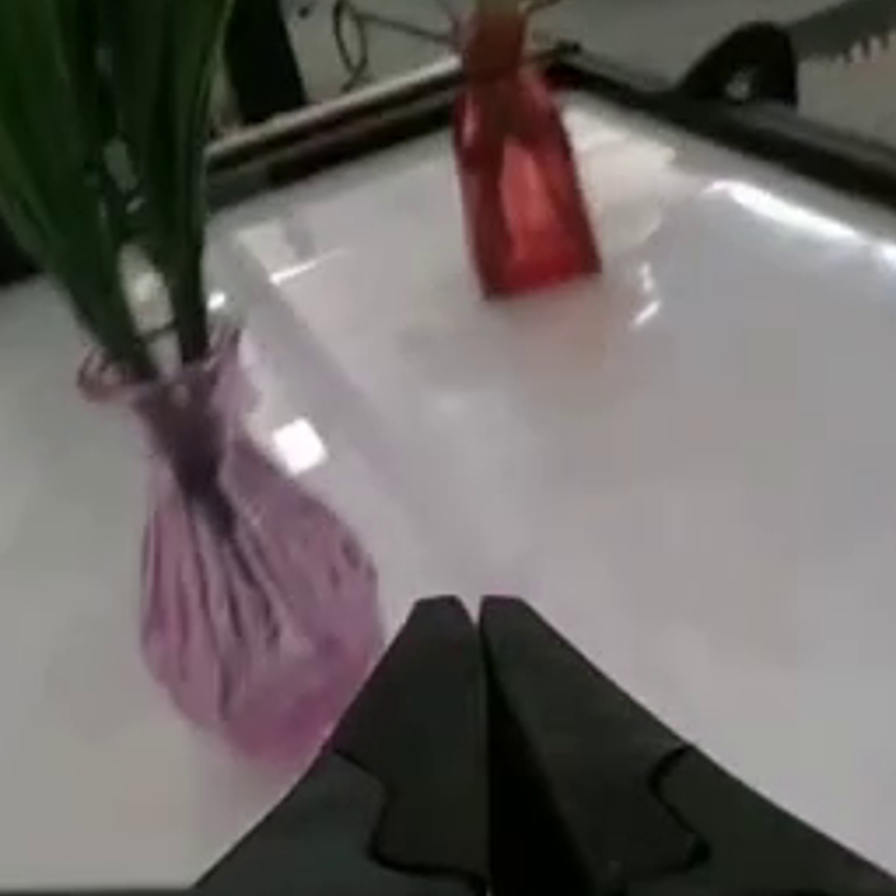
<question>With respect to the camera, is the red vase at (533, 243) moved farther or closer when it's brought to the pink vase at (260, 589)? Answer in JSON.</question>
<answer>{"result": "closer"}</answer>
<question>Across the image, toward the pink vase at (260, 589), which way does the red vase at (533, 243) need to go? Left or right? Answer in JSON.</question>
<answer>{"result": "left"}</answer>
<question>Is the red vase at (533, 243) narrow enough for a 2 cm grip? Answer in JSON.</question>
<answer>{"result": false}</answer>
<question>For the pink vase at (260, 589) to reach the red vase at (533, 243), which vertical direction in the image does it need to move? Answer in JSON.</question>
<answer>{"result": "up"}</answer>
